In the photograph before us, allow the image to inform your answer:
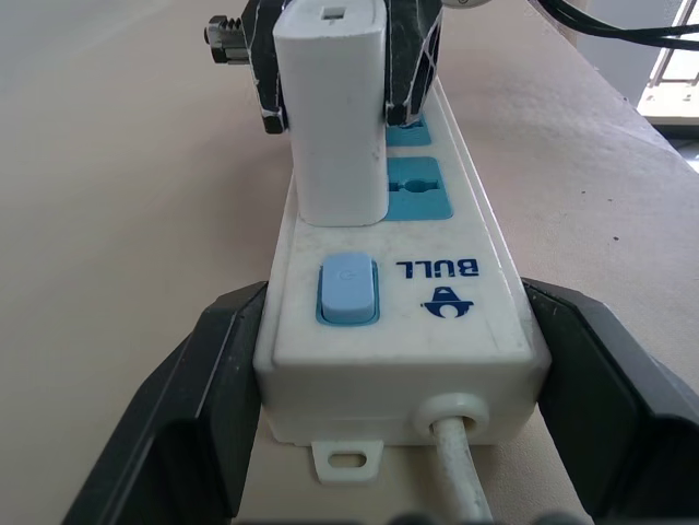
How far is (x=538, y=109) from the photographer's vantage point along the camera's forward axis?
0.236 meters

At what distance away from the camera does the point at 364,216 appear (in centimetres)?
10.4

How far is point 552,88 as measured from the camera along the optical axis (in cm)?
25.7

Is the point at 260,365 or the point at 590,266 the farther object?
the point at 590,266

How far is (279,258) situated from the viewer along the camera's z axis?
10.2 cm

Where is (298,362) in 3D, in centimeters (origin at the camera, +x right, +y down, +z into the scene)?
(-0.9, 1.8, 7.8)

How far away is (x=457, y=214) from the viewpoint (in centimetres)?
10.9

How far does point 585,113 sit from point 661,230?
0.332 ft

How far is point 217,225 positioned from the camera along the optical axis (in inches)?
6.36

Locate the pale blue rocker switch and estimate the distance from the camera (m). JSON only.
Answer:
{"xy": [345, 289], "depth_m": 0.087}

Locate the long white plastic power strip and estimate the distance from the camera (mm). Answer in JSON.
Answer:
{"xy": [437, 284], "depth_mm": 91}

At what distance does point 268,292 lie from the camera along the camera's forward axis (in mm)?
93

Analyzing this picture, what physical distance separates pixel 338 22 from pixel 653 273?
12.9 cm

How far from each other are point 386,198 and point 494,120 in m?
0.151

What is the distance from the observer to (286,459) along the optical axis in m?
0.099

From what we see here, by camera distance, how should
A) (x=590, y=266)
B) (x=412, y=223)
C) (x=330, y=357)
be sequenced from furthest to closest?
(x=590, y=266) → (x=412, y=223) → (x=330, y=357)

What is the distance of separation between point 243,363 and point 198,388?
0.51 inches

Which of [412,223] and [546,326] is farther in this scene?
[412,223]

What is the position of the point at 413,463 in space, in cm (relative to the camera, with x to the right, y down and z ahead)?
(1.4, 4.5, 9.7)

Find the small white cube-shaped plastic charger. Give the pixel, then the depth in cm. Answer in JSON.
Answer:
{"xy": [334, 109], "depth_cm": 8.5}
